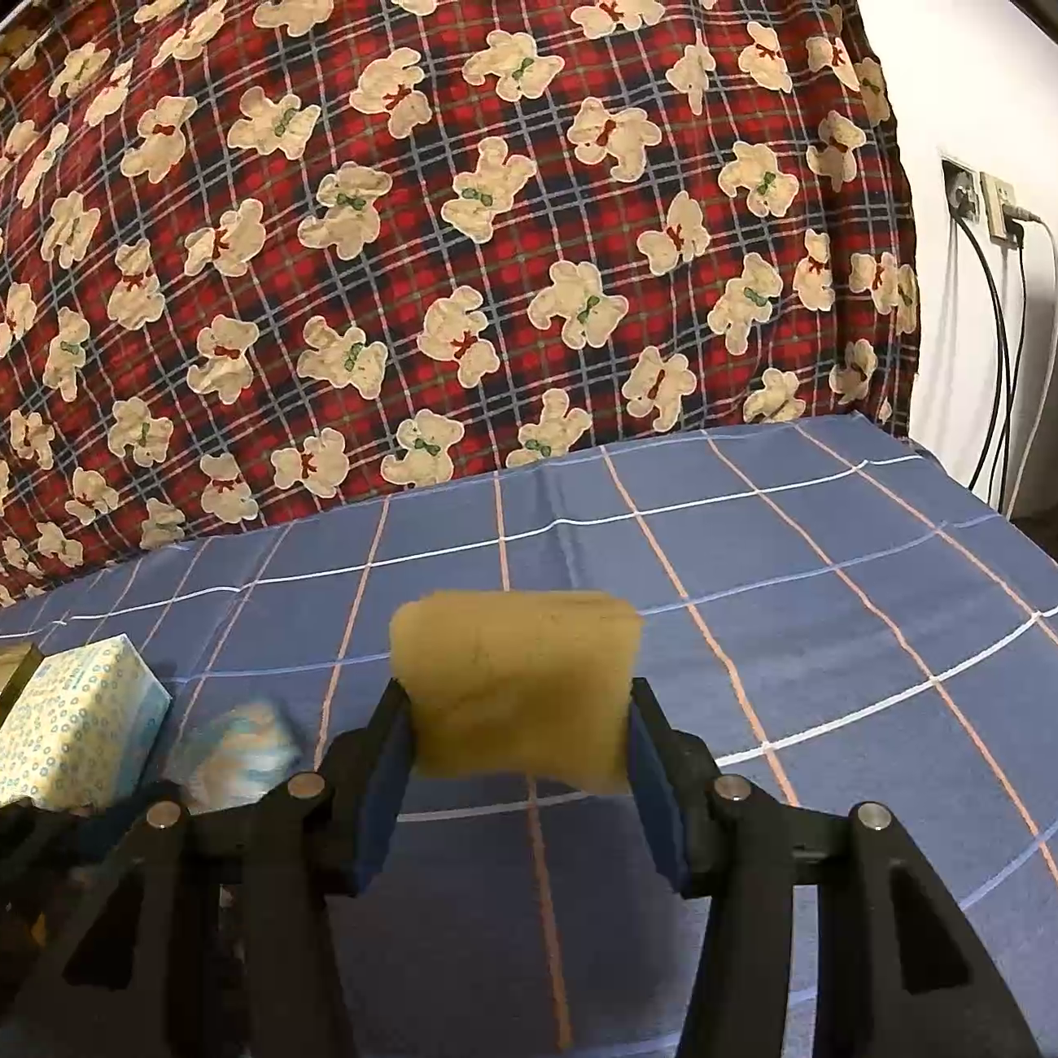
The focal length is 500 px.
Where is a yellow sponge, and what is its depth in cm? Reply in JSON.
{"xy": [516, 681], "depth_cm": 10.4}
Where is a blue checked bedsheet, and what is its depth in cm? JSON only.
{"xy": [850, 626], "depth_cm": 19.5}
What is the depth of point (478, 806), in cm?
16.4
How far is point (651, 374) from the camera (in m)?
0.37
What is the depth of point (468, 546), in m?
0.32
